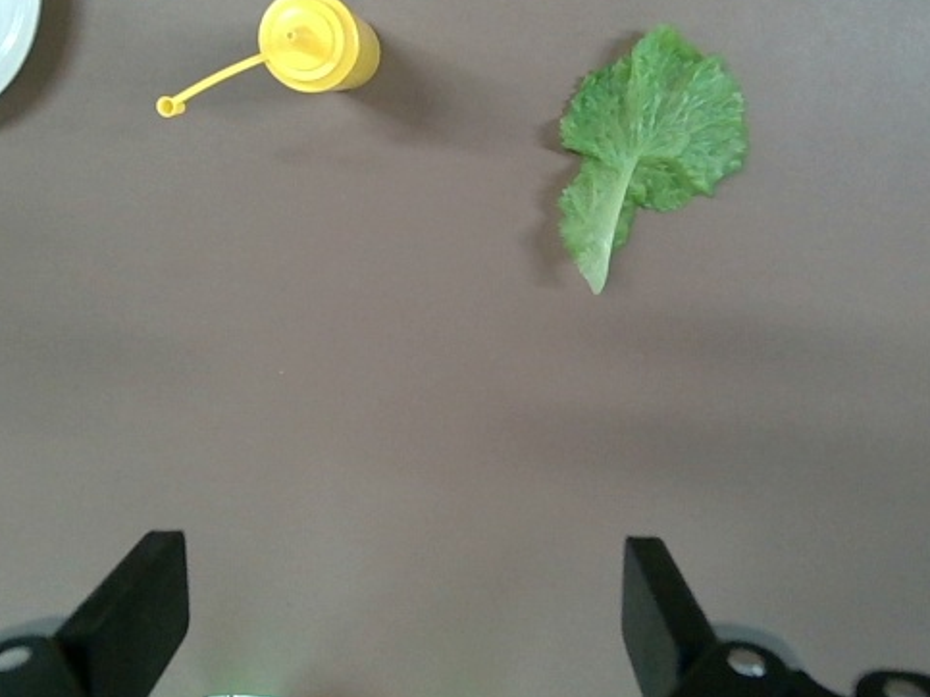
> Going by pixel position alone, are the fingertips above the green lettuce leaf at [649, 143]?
no
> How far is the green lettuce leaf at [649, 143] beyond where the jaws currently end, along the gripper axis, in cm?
33.6 cm
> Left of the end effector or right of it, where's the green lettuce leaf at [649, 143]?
right
